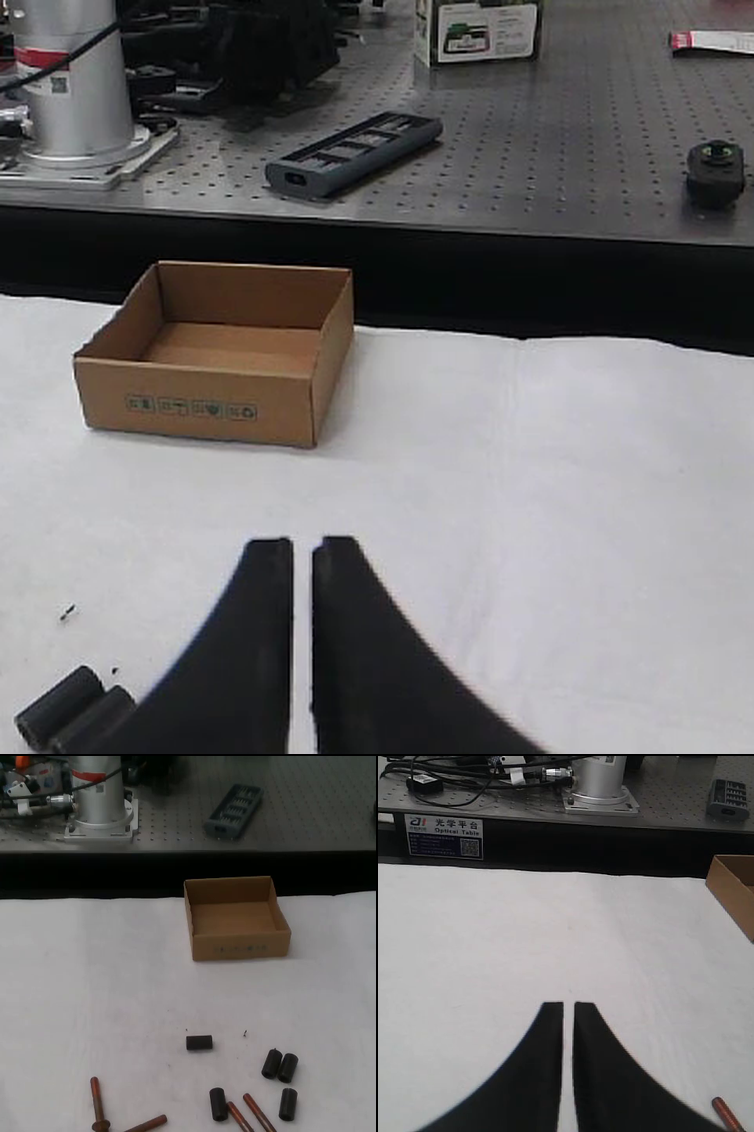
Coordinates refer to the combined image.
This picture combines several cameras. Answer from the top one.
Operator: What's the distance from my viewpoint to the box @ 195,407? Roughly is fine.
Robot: approximately 512 mm
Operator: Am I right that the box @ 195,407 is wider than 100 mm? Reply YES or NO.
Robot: YES
